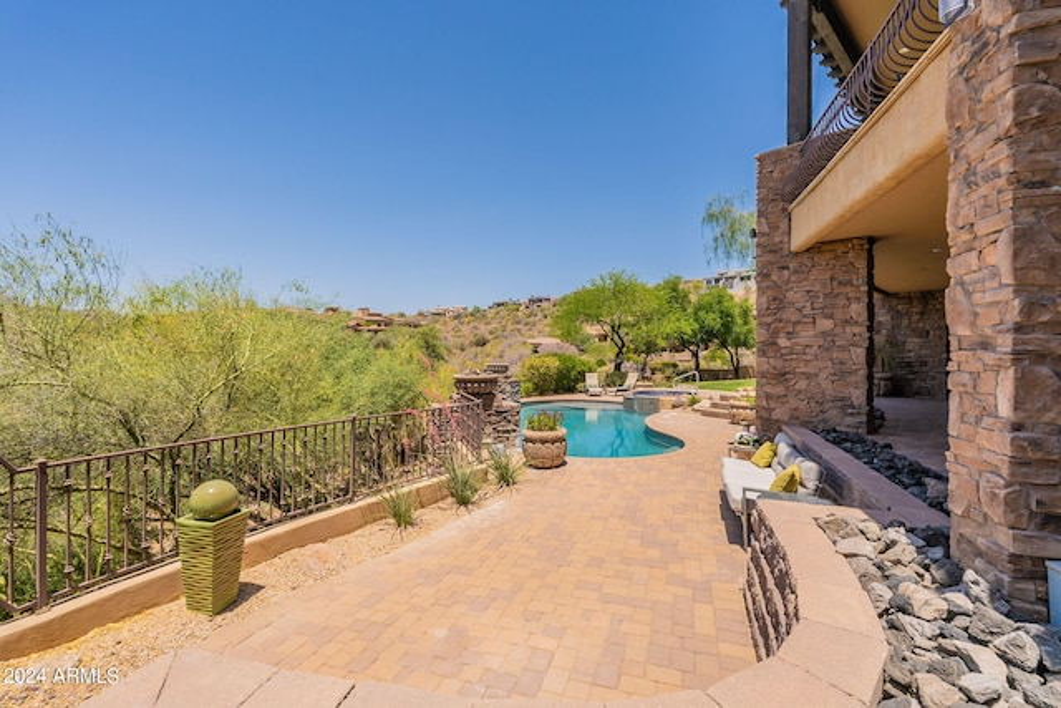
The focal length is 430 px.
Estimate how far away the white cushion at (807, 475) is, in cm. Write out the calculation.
Endpoints: (804, 457), (811, 494)
Real size ≈ 37.8 cm
Size in the image = √((811 − 804)² + (494 − 457)²) = 38 px
Depth = focal length × real size / size in the image = 430 × 37.8 / 38 = 427.7 cm
